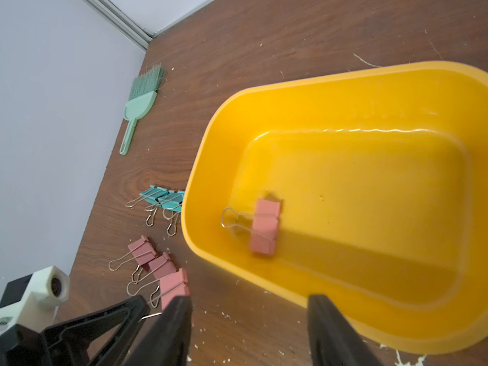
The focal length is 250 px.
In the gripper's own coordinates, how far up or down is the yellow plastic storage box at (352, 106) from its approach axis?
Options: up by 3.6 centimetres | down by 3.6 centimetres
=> up by 3.6 centimetres
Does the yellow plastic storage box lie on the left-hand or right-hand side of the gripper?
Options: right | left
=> right
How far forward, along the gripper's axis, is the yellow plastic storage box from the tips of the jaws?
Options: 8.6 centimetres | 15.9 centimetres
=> 15.9 centimetres
